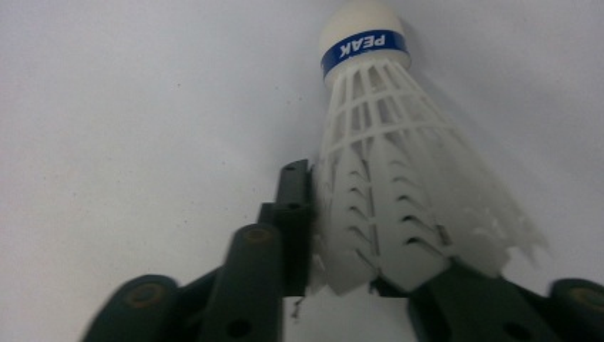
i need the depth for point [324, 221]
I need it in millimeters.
About 71 mm
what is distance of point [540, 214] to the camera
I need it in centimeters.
About 10.5 cm
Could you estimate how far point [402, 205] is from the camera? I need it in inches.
About 2.5 in
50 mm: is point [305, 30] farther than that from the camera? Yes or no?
Yes
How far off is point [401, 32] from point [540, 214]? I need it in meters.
About 0.079 m
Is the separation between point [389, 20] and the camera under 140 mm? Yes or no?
Yes
